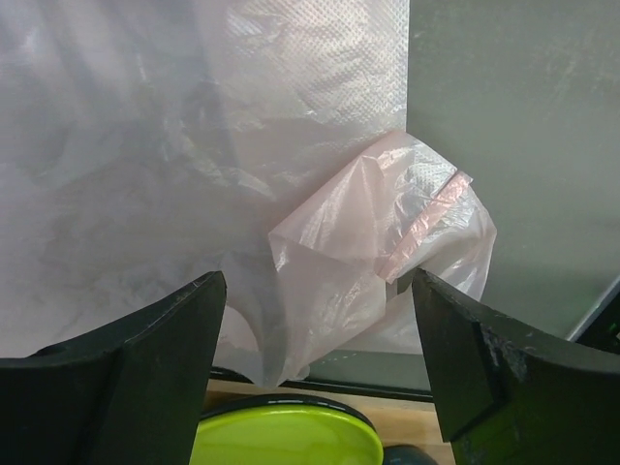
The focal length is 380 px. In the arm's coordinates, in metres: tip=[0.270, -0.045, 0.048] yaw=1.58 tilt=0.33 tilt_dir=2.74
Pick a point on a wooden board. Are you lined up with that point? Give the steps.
Wooden board: at (401, 421)
Spot straight below the gripper: (315, 274)
Gap right in the picture: about 0.062 m
Gap up in the picture: about -0.163 m
Picture right, in the arm's axes = (cos(yaw), sin(yaw)) = (cos(1.58), sin(1.58)) = (-0.009, 1.000)
Picture up, in the arm's axes = (-sin(yaw), cos(yaw)) = (-1.000, -0.009)
Move = gap right * picture right + gap up * picture up = 0.062 * (-0.009, 1.000) + (-0.163) * (-1.000, -0.009) = (0.162, 0.063) m
Target = tip + move = (0.270, -0.045) + (0.162, 0.063) = (0.432, 0.018) m
Length of the move = sqrt(0.162^2 + 0.063^2) = 0.174 m
Lined up (within 0.02 m)? 0.174 >= 0.02, so no
